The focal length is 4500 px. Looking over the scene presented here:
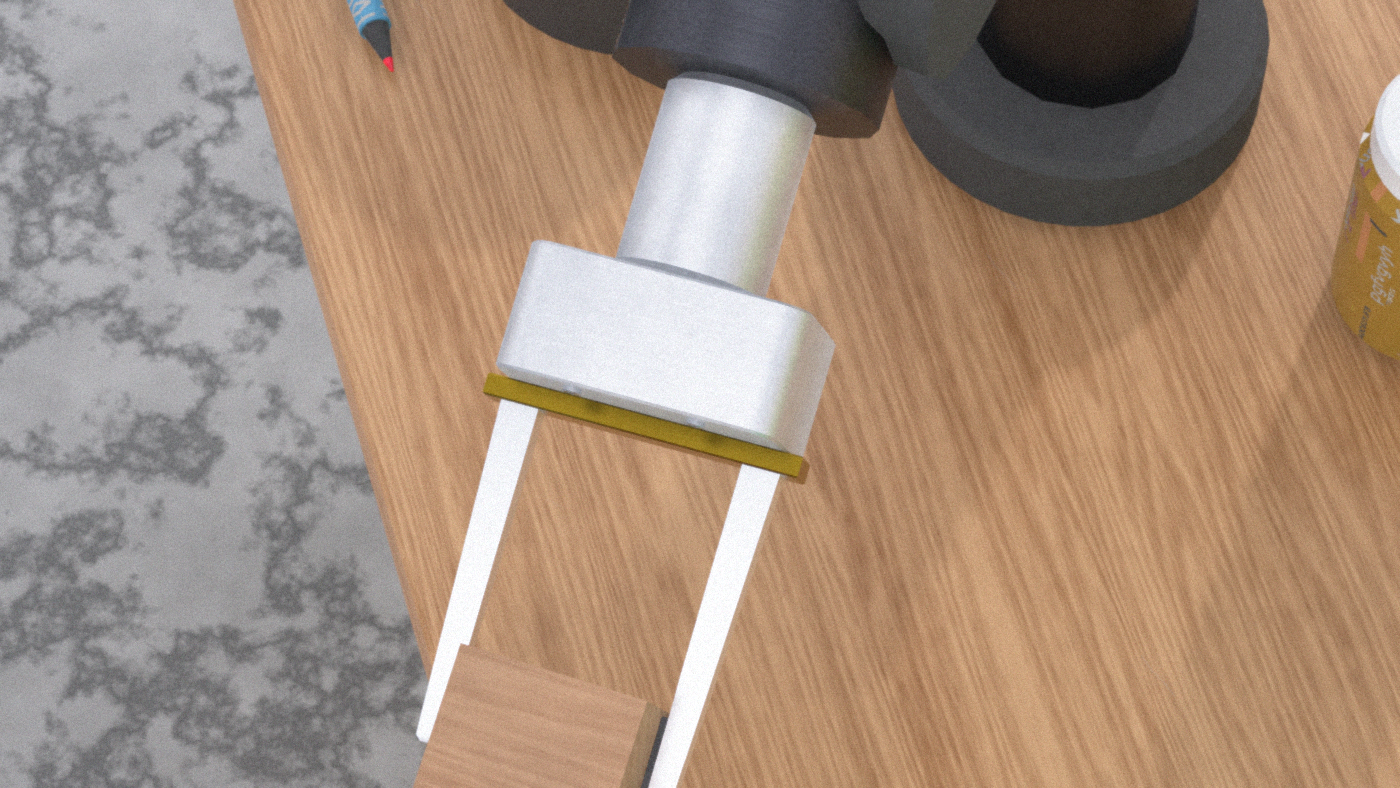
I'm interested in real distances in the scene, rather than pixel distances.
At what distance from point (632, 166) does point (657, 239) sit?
0.352 meters

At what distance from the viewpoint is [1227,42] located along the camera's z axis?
1.510 meters

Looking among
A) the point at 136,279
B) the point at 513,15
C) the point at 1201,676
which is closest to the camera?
the point at 1201,676

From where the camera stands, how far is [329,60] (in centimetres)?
154.4

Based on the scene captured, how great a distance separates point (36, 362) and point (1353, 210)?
96.8 centimetres

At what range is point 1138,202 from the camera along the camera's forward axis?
4.916ft

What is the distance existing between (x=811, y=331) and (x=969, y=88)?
1.152 feet

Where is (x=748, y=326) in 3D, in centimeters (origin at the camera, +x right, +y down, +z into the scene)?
(1.2, -1.7, 115.5)

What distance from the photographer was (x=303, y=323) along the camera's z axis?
7.427 ft

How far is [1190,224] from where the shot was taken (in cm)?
151.2

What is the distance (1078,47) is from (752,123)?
317mm

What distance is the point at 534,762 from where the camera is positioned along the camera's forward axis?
1148 mm

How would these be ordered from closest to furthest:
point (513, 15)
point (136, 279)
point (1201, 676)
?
point (1201, 676) → point (513, 15) → point (136, 279)

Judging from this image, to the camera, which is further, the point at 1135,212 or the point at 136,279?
the point at 136,279

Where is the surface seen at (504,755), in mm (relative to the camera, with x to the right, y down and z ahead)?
(-50, 92, 1149)

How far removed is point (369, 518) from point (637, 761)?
3.472 feet

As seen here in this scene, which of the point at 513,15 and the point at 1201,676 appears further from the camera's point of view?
the point at 513,15

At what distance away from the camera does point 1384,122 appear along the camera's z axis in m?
1.418

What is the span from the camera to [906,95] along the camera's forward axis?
4.968 ft

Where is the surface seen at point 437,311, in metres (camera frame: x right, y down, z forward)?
(-0.087, -0.027, 1.489)

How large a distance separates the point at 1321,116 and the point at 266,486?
2.656ft

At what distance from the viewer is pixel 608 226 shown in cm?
150.8

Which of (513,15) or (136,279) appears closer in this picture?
(513,15)
